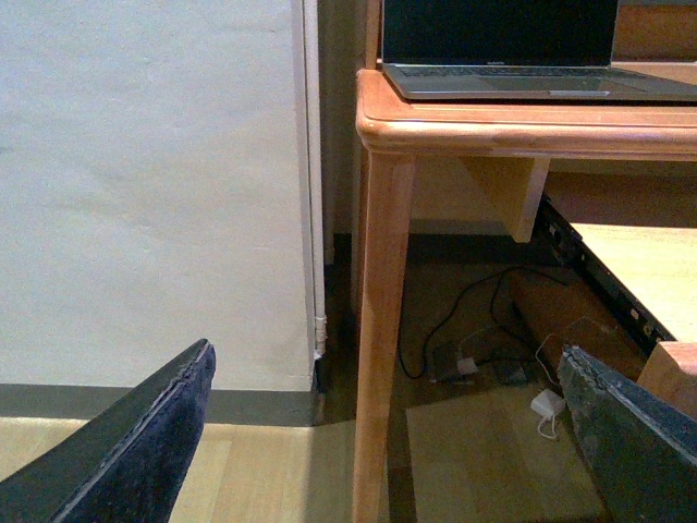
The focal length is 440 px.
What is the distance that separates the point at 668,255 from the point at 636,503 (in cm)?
29.9

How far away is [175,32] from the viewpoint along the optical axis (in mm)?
566

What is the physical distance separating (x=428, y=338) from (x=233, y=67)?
3.018 ft

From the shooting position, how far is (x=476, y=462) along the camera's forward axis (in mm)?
921

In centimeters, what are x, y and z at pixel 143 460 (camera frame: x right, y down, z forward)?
(-3.4, 3.2, 7.2)

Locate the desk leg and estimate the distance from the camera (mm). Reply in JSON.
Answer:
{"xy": [382, 327], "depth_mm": 447}

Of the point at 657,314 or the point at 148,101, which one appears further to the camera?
the point at 148,101

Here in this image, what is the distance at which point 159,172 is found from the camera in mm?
665

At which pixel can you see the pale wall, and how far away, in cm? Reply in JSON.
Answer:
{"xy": [153, 186], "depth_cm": 67.7}

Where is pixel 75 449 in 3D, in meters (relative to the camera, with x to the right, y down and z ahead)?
(-0.041, 0.028, 0.065)

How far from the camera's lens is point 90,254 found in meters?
0.738

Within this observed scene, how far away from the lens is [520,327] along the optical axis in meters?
1.321

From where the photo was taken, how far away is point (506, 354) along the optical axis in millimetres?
1214

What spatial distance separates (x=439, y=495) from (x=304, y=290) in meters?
0.487

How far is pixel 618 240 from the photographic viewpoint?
12.92 inches

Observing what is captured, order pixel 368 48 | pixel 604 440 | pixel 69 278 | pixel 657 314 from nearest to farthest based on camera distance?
pixel 604 440, pixel 657 314, pixel 368 48, pixel 69 278

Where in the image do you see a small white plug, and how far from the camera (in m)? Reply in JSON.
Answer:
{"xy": [546, 404], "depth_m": 1.042}

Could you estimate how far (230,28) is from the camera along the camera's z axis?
0.567m

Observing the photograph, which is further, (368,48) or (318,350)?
(318,350)

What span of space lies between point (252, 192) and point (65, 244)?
335 mm
